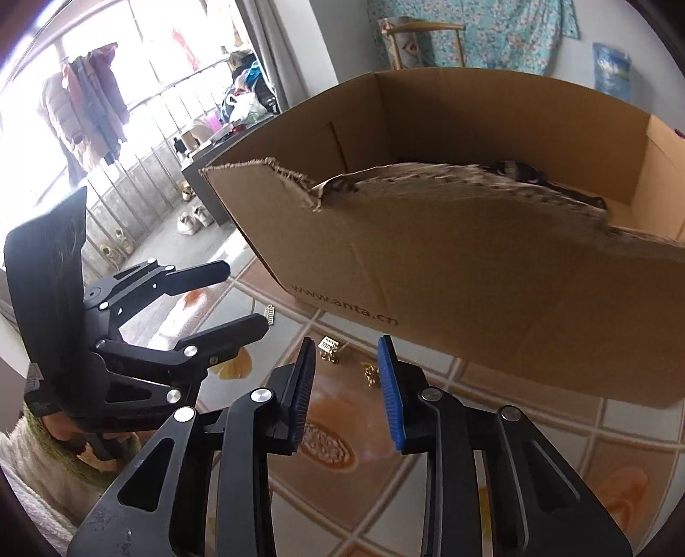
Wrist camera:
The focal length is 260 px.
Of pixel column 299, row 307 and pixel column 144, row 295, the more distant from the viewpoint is pixel column 299, row 307.
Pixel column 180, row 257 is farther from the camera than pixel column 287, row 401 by 124.6 cm.
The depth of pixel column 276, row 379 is 8.8 cm.
